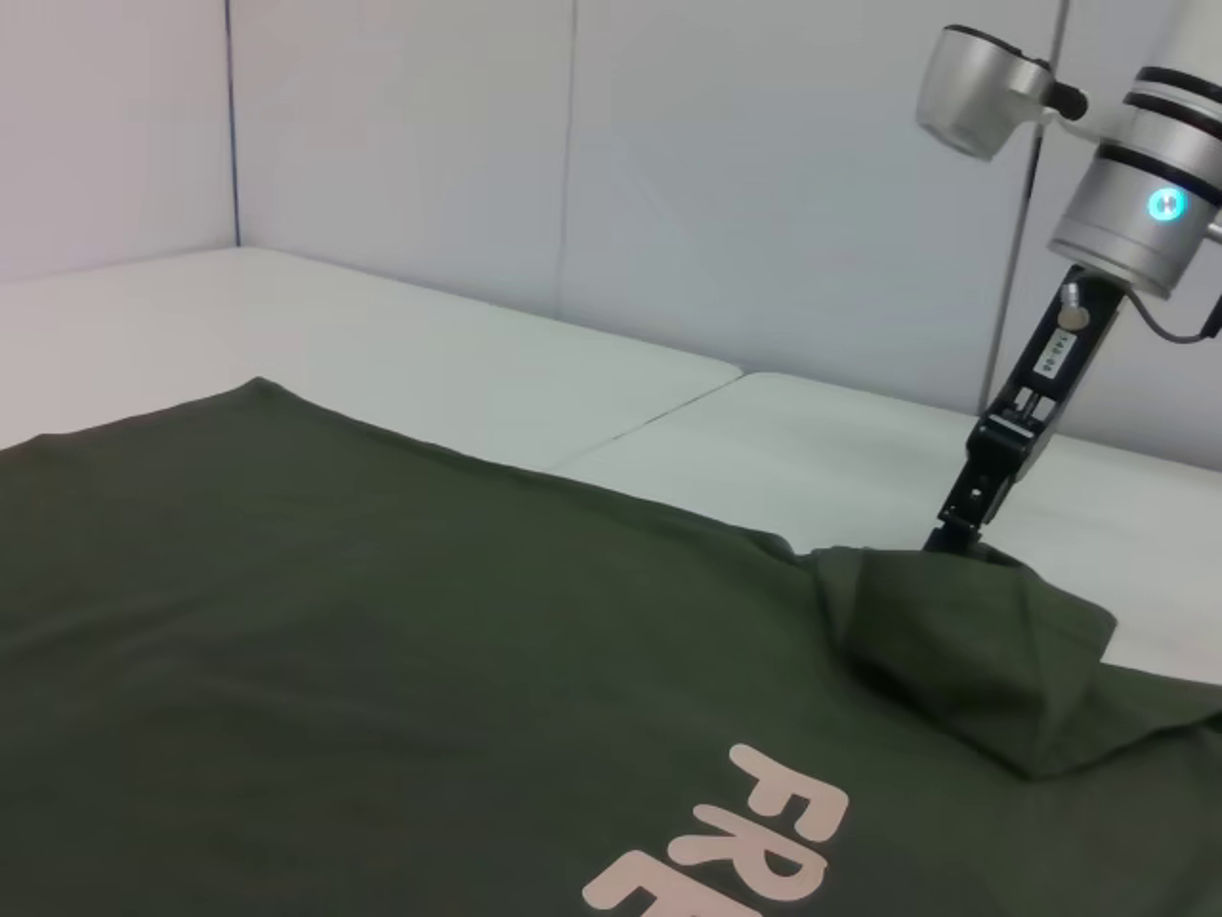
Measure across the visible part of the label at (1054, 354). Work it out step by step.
Real size ≈ 2.0 cm
Edges: (1044, 374), (1067, 333)
Size in the image = √((1067 − 1044)² + (374 − 333)²) = 47 px
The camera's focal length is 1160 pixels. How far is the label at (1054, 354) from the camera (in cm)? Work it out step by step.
Distance from the camera = focal length × real size / size in the image = 1160 × 2.0 / 47 = 49.4 cm
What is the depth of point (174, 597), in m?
0.523
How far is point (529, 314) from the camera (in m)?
1.030
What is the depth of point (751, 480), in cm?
71.0
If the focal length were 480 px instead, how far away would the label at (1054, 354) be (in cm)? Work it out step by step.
Distance from the camera = focal length × real size / size in the image = 480 × 2.0 / 47 = 20.4 cm
